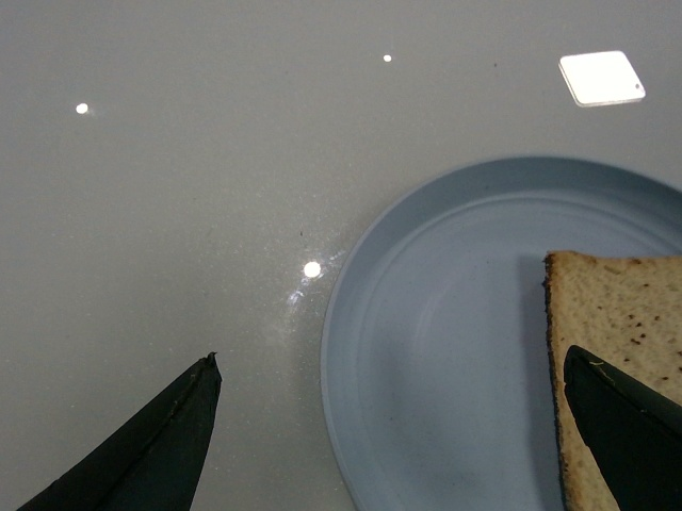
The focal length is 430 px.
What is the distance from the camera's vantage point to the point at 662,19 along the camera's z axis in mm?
295

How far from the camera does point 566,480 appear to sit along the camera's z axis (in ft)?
0.49

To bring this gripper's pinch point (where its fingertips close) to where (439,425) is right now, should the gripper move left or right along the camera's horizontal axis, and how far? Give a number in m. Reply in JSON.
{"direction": "right", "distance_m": 0.032}

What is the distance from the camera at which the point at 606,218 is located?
0.21 meters

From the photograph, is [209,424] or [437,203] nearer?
[209,424]

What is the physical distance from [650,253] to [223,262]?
0.698 ft

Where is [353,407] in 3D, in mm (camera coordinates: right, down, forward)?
(5, 61, 178)

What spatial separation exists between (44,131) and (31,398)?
18.3cm

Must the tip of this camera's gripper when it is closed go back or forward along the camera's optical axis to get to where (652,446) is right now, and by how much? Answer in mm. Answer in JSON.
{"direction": "back", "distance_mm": 27}

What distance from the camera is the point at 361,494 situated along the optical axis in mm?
154

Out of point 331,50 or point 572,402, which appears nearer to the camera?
point 572,402

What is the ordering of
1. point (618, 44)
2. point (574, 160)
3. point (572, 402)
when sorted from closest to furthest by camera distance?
point (572, 402) < point (574, 160) < point (618, 44)

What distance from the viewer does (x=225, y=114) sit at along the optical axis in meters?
0.28

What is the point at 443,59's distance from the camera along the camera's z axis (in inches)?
11.39

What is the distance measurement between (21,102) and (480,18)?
1.101 ft

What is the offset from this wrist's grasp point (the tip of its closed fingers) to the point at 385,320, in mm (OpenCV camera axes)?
(11, 6, 96)

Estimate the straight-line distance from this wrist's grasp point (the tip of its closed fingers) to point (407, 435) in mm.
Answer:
91

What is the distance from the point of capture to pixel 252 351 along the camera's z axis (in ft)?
0.65

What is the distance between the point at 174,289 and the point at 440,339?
0.442 ft

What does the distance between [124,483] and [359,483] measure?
111 mm

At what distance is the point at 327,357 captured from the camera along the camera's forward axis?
17.3 cm

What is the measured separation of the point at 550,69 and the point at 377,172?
0.472 feet

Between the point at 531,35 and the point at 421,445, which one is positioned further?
the point at 531,35

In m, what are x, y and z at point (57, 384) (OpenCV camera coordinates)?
(-0.134, 0.058, 0.199)

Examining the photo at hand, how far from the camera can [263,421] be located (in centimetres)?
18.4

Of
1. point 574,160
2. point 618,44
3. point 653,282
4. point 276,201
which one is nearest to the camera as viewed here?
point 653,282

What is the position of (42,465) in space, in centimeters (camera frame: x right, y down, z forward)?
(-12.9, 8.8, 18.2)
